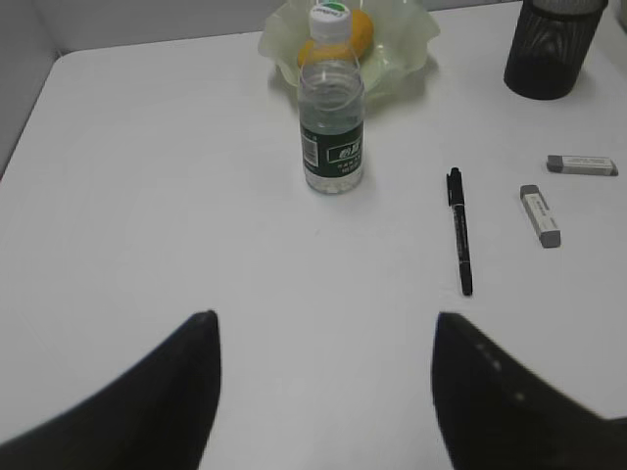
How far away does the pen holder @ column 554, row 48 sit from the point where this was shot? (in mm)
504

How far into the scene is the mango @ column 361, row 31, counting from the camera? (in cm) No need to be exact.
59

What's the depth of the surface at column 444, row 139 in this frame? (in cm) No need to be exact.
52

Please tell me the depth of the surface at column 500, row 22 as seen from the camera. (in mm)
664

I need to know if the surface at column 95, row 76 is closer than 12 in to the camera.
No

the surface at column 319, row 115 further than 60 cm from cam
No

